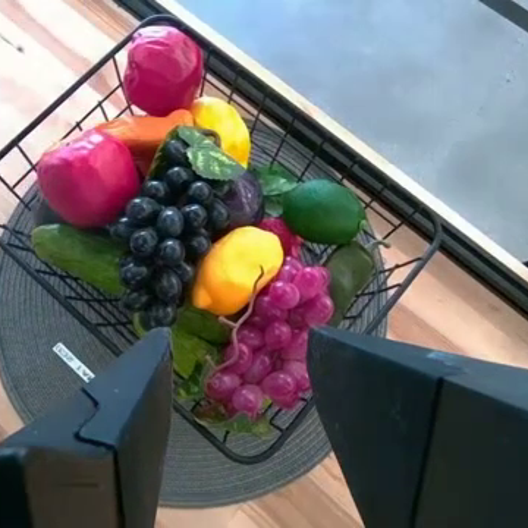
Q1. Between the cucumber at (79, 253) and the round grey disc at (33, 373), which lies closer to the gripper fingers?
A1. the cucumber

Q2. Between the green fruit at (324, 213) and the lemon at (232, 264), which lies closer to the gripper fingers?
A2. the lemon

